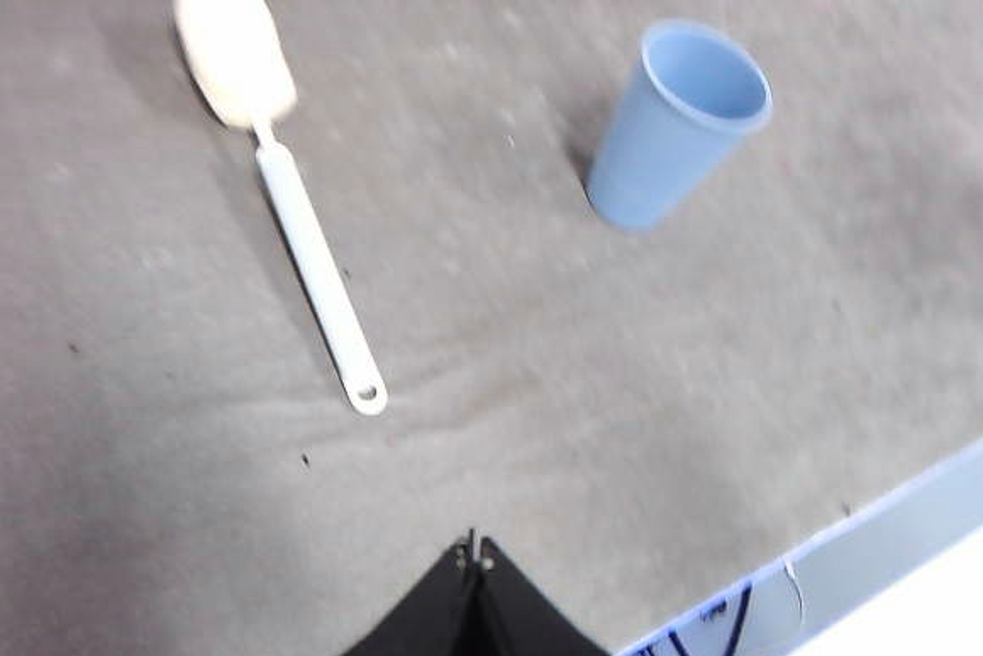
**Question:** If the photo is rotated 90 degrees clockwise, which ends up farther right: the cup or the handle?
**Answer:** the cup

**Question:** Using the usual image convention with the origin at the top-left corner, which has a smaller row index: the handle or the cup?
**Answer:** the cup

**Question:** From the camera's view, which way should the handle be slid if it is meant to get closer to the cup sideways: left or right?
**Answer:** right

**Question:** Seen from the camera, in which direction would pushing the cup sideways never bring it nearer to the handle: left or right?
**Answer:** right

